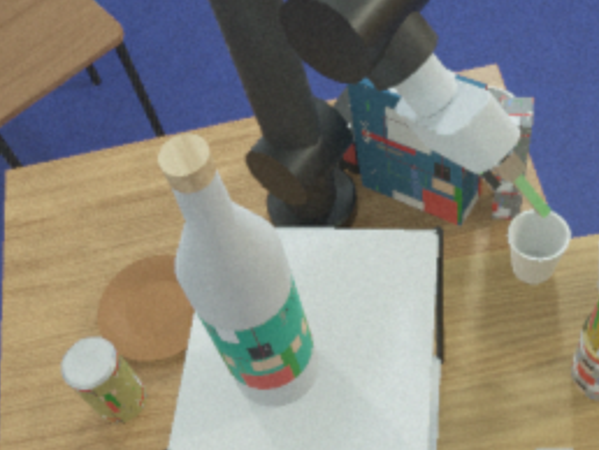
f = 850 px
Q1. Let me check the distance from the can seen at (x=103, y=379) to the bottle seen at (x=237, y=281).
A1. 46.2cm.

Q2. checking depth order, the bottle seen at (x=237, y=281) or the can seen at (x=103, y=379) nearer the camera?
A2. The bottle.

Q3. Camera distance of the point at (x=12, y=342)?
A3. 114.4cm.

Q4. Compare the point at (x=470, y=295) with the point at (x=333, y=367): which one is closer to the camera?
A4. The point at (x=333, y=367).

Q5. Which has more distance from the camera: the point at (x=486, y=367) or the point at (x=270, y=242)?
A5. The point at (x=486, y=367).

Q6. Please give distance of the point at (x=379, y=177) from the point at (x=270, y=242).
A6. 60.0cm.

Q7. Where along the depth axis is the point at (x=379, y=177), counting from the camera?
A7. 115.1cm.

